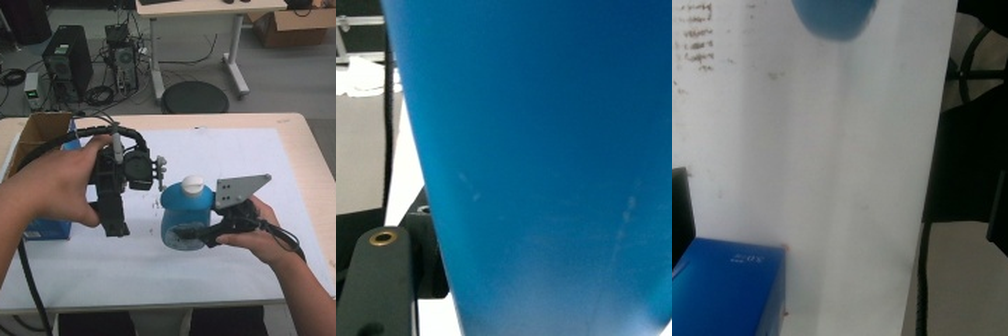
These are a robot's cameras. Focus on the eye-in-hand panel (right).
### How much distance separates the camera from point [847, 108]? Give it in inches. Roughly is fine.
approximately 12 inches

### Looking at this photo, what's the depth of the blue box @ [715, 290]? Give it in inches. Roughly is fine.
approximately 11 inches

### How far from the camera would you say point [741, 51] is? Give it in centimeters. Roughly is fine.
approximately 29 centimeters

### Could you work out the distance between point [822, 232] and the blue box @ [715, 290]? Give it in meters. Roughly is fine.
approximately 0.12 meters

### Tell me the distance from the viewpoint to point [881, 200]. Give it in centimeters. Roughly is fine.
approximately 33 centimeters

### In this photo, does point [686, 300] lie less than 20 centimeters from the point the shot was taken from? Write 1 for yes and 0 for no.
0

